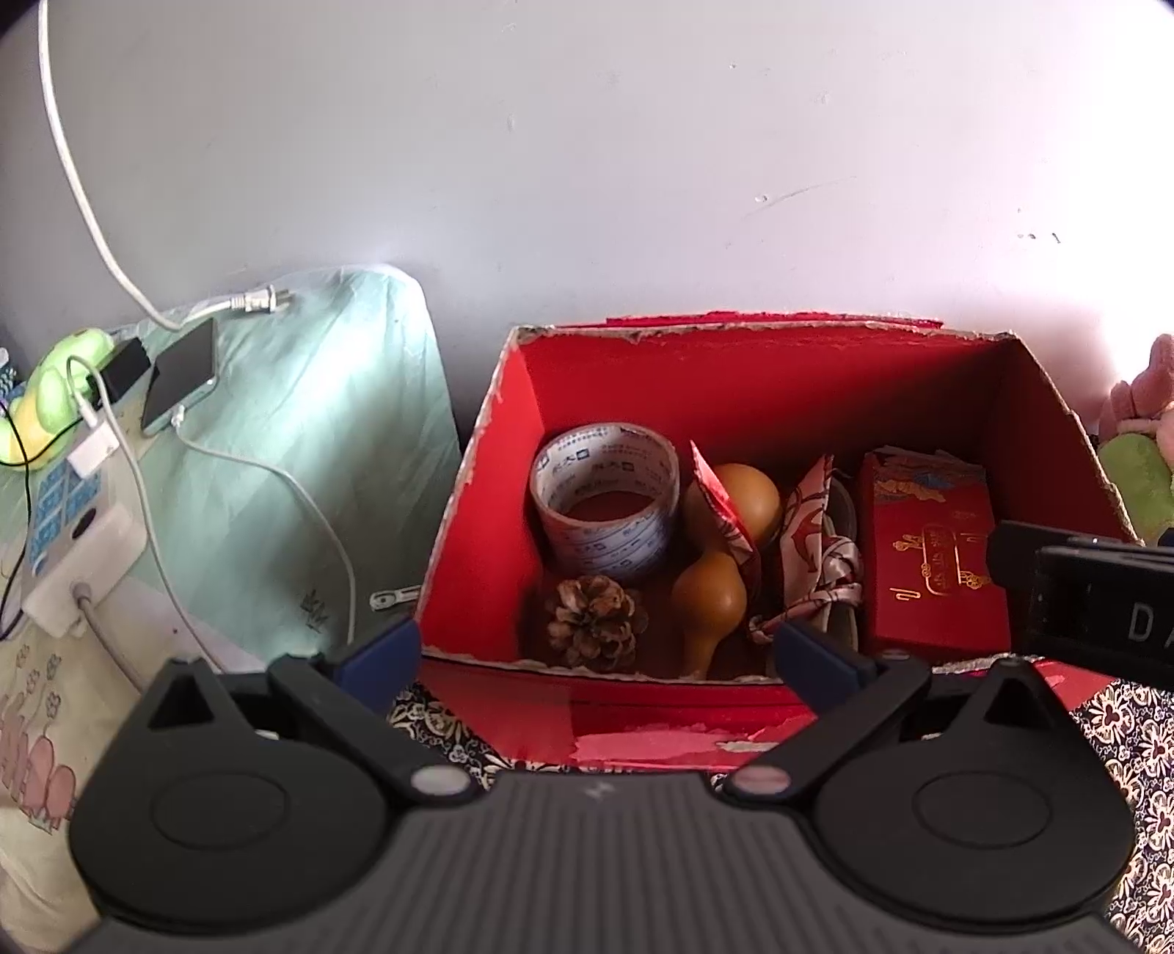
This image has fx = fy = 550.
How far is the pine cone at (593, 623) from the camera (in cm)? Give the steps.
Physical size ≈ 4.6 cm
Edge pixels: (551, 612), (637, 635)
Size in the image = √((637 - 551)² + (635 - 612)²) = 89 px
Depth = focal length × physical size / size in the image = 550 × 4.6 / 89 = 28.4 cm
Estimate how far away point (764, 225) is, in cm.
34.0
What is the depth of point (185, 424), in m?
0.286
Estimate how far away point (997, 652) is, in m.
0.216
